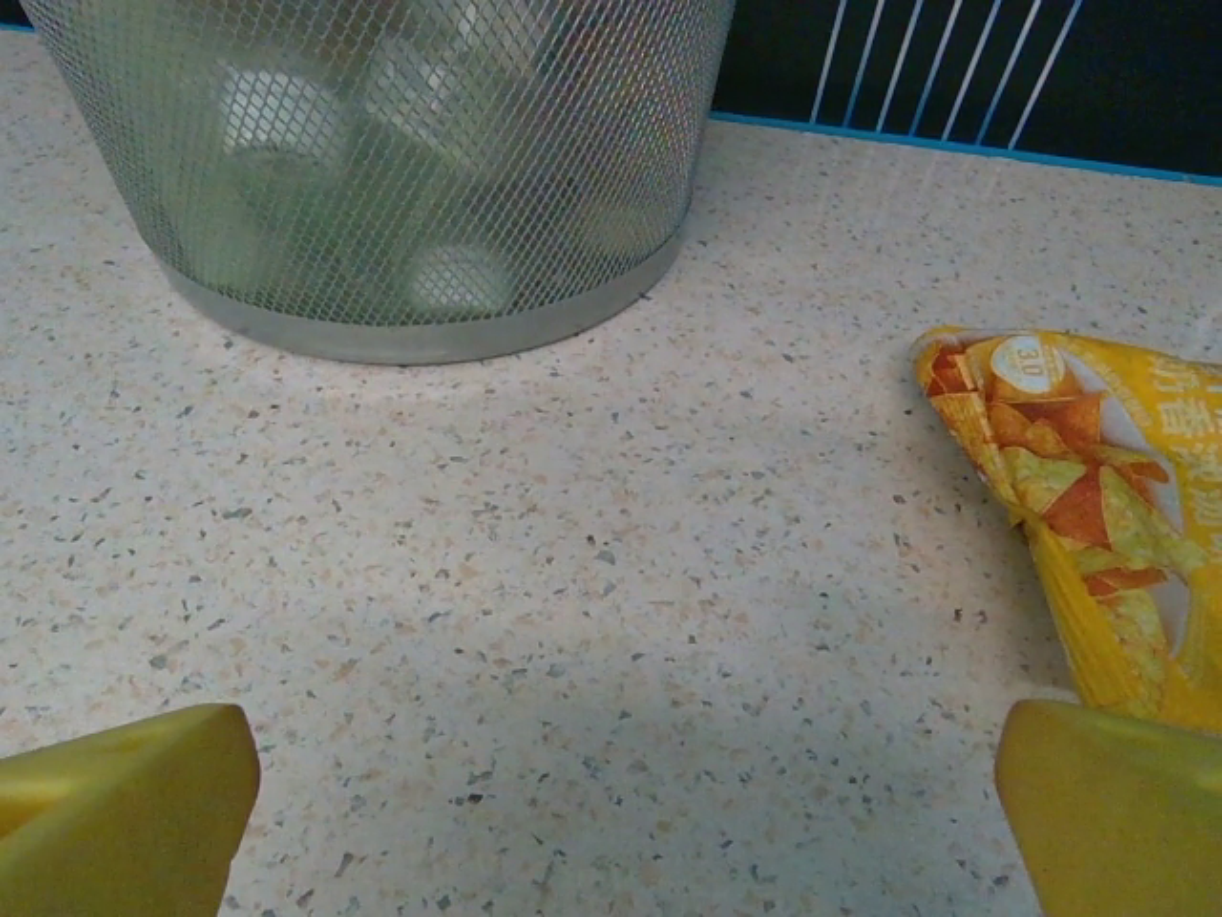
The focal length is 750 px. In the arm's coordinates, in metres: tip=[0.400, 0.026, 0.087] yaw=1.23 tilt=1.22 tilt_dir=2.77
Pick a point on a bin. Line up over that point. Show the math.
Bin: pixel (382, 213)
Spot straight below the gripper: (592, 899)
Error right in the image ≈ -0.062 m
Error up in the image ≈ 0.146 m
Image right, in the arm's axes = (cos(yaw), sin(yaw)) = (cos(1.23), sin(1.23)) = (0.334, 0.942)
Image up, in the arm's axes = (-sin(yaw), cos(yaw)) = (-0.942, 0.334)
Move = error right × image right + error up × image up = -0.062 × (0.334, 0.942) + 0.146 × (-0.942, 0.334) = (-0.158, -0.010) m
Target = tip + move = (0.400, 0.026) + (-0.158, -0.010) = (0.242, 0.016) m
Length of the move = √((-0.158)² + (-0.010)²) = 0.158 m
Lined up before the move (within 0.02 m)? 0.158 ≥ 0.02, so no
